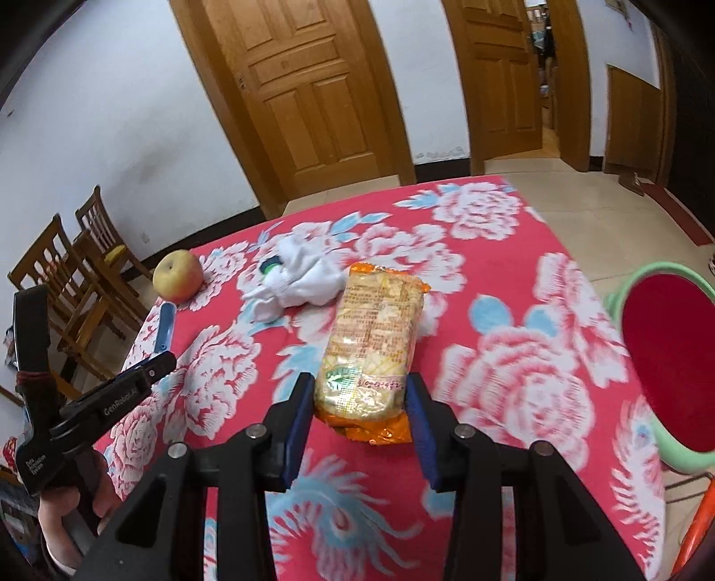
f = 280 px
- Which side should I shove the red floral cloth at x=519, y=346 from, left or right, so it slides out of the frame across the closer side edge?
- Left.
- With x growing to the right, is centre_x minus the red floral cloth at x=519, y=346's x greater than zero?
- No.
